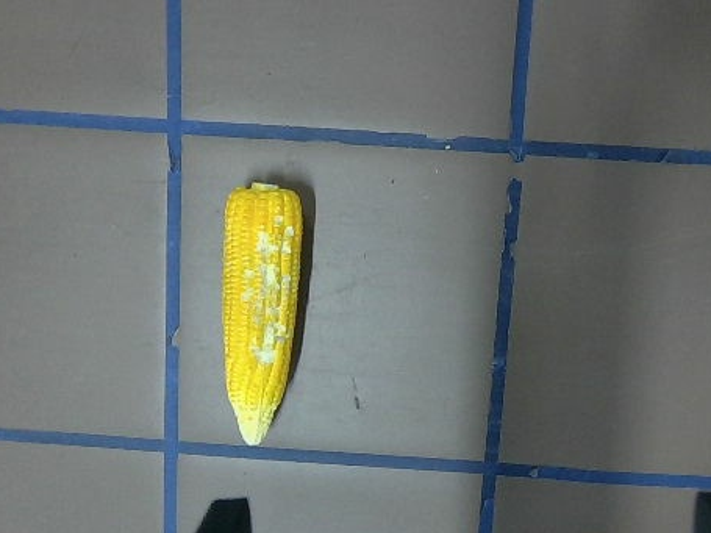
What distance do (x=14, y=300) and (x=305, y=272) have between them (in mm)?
215

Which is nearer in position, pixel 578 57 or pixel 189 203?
pixel 578 57

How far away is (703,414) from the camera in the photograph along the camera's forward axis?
0.52 metres

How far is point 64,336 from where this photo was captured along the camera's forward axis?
55.1 cm

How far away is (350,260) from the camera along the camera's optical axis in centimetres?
52.0

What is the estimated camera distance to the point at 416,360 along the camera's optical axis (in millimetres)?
529

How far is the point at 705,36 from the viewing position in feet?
1.53

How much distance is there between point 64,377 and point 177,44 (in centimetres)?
25.8

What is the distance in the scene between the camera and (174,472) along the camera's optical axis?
0.56 meters

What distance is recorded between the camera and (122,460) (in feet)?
1.86

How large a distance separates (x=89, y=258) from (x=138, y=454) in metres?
0.15

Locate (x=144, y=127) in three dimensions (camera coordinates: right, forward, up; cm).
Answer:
(-14.7, 51.6, 9.7)

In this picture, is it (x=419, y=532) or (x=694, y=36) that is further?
(x=419, y=532)

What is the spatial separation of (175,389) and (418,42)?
12.06 inches

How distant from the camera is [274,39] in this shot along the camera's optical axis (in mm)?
496

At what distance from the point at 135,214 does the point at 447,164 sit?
0.23 metres

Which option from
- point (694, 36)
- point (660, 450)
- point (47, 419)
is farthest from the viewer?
point (47, 419)

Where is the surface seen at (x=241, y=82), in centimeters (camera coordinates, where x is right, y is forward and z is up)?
(-7.8, 50.4, 12.7)

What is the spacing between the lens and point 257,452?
0.56 m

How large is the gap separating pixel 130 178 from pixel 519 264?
28.2 centimetres

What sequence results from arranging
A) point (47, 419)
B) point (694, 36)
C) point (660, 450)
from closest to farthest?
point (694, 36)
point (660, 450)
point (47, 419)

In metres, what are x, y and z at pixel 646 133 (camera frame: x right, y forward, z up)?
(0.199, 0.482, 0.091)
